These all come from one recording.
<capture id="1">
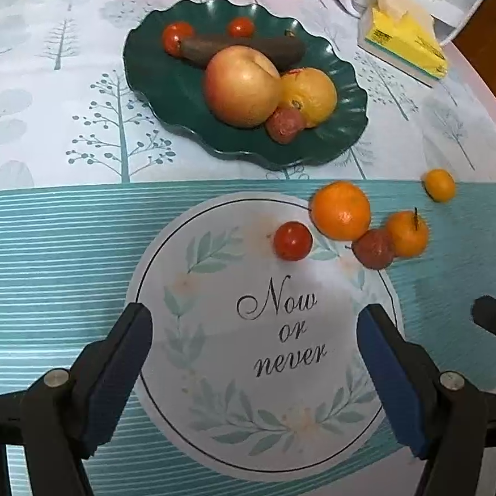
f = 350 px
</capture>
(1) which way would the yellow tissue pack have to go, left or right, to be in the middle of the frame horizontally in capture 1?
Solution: left
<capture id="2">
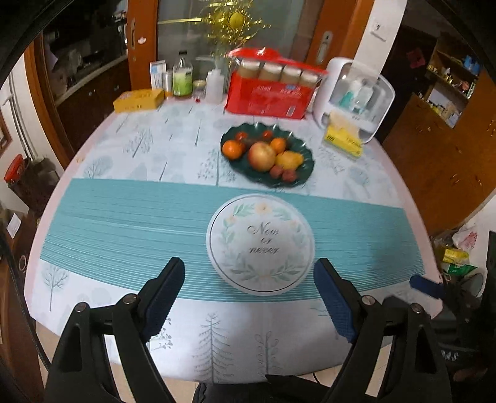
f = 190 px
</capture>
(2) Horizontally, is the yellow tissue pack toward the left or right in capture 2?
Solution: left
